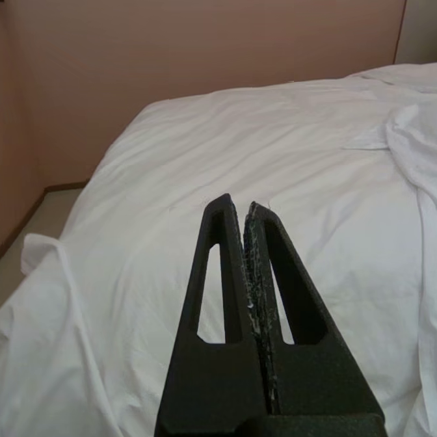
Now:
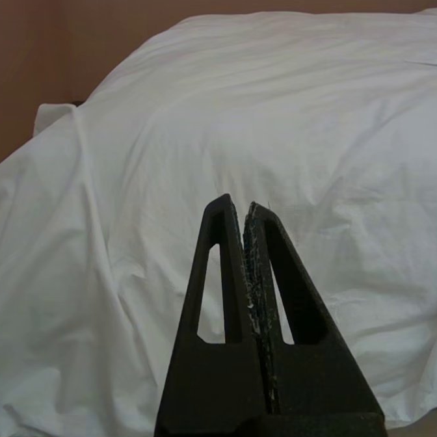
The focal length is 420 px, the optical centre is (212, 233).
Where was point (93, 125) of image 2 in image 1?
[79, 266]
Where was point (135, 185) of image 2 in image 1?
[123, 321]
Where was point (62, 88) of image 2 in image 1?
[36, 182]
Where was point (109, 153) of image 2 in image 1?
[96, 292]
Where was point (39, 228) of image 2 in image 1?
[41, 369]
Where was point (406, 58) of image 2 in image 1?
[346, 146]
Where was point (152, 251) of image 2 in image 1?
[145, 381]
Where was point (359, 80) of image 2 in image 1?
[307, 184]
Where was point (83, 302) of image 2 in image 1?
[88, 434]
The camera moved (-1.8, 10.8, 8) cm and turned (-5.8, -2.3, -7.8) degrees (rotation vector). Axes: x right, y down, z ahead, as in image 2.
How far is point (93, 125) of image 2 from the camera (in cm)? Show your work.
Same point in image 1: (79, 266)
Lens distortion: small
With the camera's turn undone = (79, 266) rotated by (5.8, 2.3, 7.8) degrees = (97, 206)
Shift in y = 206 - 125 = 81 px
Pixels from centre = 206 - 233 = -27 px
Depth = (focal length * move down - pixels from centre * move ahead) / shift = (420 * 10.8 - (-27) * 8) / 81 = (4536 - (-216)) / 81 = 4752 / 81 = 58.7 cm
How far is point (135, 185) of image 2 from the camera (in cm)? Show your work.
Same point in image 1: (123, 321)
Lens distortion: small
With the camera's turn undone = (123, 321) rotated by (5.8, 2.3, 7.8) degrees = (134, 266)
Shift in y = 266 - 185 = 81 px
Pixels from centre = 266 - 233 = 33 px
Depth = (focal length * move down - pixels from centre * move ahead) / shift = (420 * 10.8 - 33 * 8) / 81 = (4536 - 264) / 81 = 4272 / 81 = 52.7 cm
